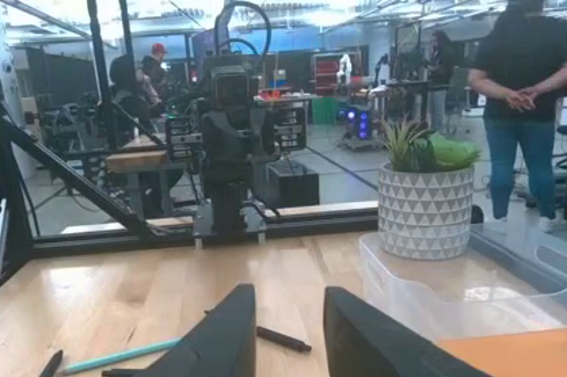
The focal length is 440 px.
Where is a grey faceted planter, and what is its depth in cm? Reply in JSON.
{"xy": [426, 198], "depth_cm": 60.6}
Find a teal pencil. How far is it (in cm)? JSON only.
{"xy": [94, 364], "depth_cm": 43.4}
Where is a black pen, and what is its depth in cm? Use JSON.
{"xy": [52, 366], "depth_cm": 43.1}
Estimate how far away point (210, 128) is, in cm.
55.5
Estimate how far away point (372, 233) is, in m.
0.72
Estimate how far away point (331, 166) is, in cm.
390.0
